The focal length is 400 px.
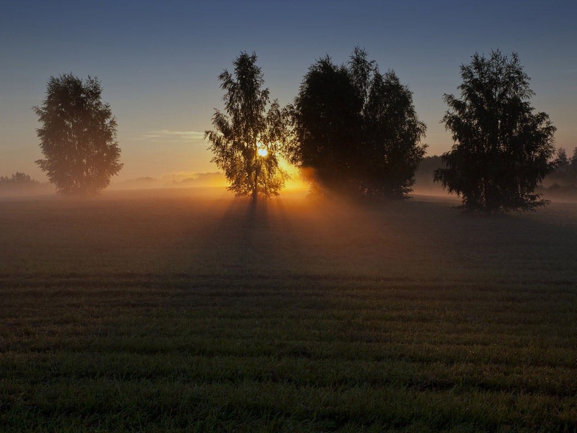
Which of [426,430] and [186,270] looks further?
[186,270]

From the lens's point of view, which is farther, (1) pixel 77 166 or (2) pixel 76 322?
(1) pixel 77 166

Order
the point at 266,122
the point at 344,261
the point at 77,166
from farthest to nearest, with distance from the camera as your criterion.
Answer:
the point at 77,166
the point at 266,122
the point at 344,261

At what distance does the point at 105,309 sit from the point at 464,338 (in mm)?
8025

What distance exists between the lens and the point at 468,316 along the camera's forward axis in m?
9.20

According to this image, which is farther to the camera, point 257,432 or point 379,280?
point 379,280

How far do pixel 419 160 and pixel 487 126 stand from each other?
11698 mm

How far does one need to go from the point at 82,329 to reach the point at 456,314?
817 cm

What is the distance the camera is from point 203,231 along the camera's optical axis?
28.0 metres

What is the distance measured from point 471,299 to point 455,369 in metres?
5.94

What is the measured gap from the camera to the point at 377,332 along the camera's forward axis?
25.7 feet

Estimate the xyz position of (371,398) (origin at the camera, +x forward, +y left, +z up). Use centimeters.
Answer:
(475, -100, -218)

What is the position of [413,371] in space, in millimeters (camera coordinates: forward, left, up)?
(5668, -1804, -2217)

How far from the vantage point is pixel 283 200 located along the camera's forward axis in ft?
167

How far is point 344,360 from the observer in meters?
6.18

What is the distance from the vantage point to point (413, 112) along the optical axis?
1858 inches

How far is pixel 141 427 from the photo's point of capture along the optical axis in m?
4.19

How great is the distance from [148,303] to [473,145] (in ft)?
116

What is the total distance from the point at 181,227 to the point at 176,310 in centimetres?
2049

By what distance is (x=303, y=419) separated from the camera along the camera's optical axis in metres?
4.40

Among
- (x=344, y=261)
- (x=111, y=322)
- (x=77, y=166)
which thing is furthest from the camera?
(x=77, y=166)

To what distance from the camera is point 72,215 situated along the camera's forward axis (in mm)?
35134

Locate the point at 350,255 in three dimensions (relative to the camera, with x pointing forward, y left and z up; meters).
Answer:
(19.56, -3.05, -1.90)
